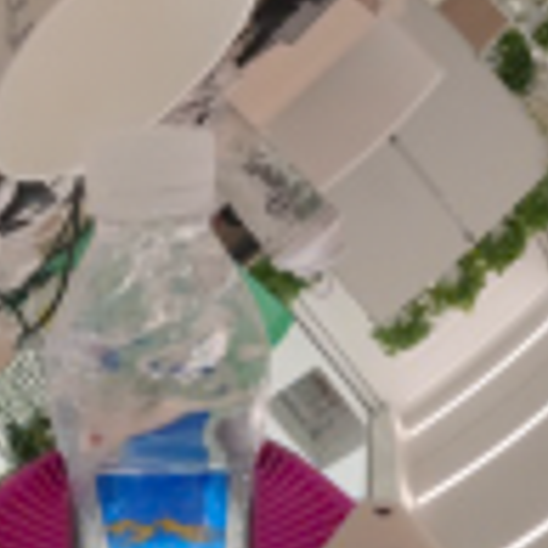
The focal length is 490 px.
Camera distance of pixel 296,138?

About 35.0 inches.

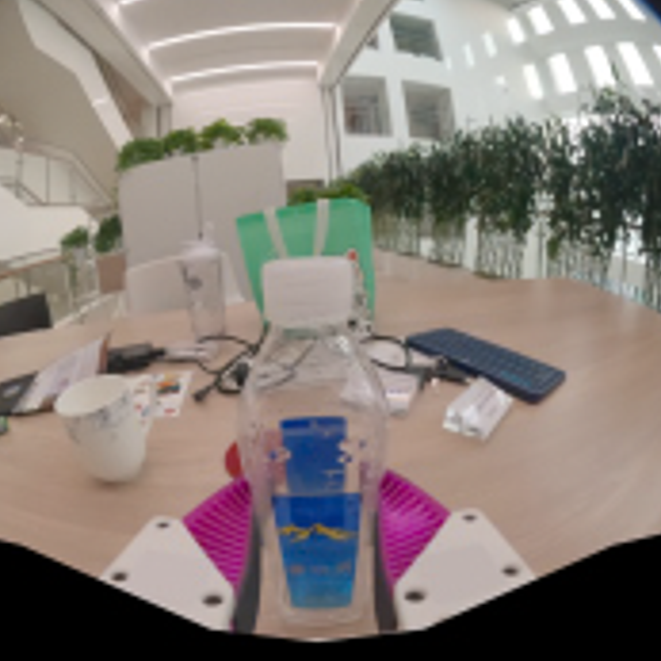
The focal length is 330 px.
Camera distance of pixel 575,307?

About 30.9 inches.

